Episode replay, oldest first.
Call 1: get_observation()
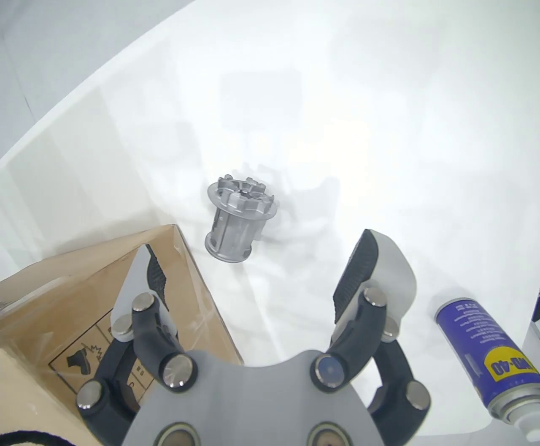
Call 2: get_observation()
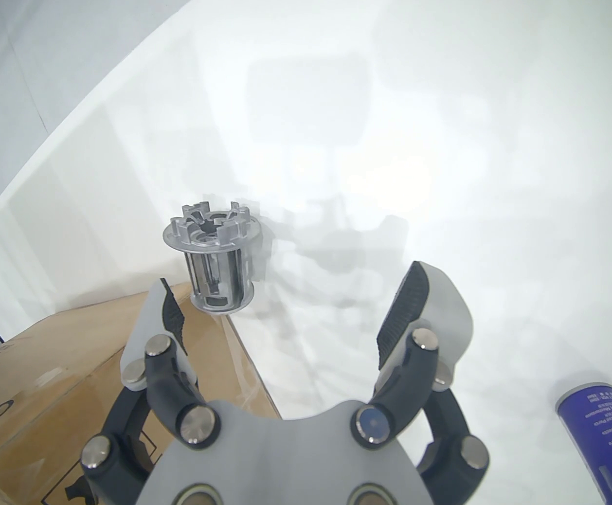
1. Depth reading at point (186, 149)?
around 0.157 m
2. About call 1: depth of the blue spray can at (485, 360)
around 0.137 m
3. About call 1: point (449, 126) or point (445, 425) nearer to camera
point (449, 126)
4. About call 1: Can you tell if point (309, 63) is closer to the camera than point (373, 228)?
yes
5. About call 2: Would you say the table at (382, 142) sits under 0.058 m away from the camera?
no
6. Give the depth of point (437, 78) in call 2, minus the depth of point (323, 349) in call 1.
-0.144 m
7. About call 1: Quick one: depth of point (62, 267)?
around 0.193 m
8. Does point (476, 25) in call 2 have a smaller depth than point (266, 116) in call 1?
yes
